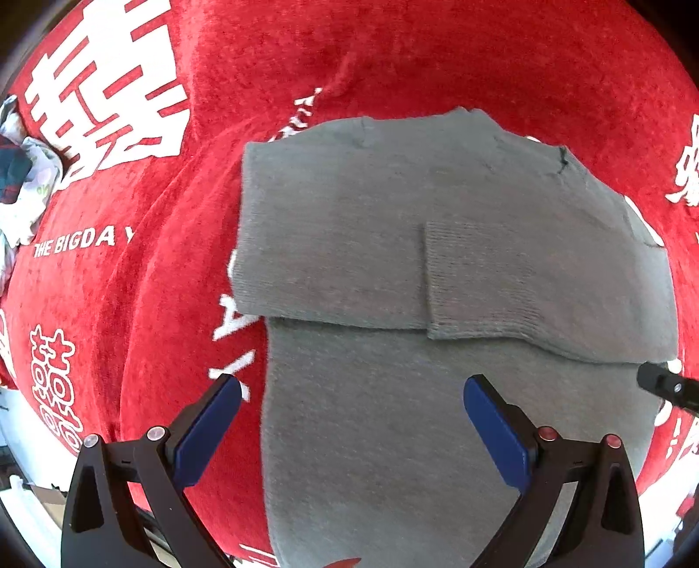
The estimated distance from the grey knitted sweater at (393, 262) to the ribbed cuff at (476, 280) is 2.3 inches.
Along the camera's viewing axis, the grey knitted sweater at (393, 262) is 6.9 inches out.
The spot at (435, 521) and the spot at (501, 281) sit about 6.9 inches from each other.
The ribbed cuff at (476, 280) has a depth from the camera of 6.6 inches.
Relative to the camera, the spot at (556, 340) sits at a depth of 6.1 inches.
